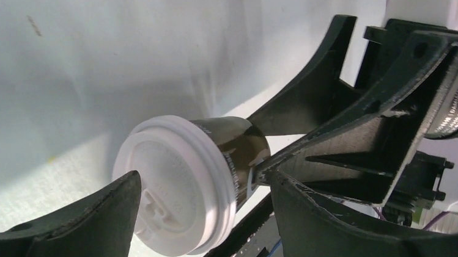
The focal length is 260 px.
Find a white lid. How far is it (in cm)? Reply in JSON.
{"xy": [186, 218], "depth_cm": 14.4}
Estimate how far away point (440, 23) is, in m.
0.157
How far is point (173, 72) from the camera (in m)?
0.206
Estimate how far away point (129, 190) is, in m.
0.125
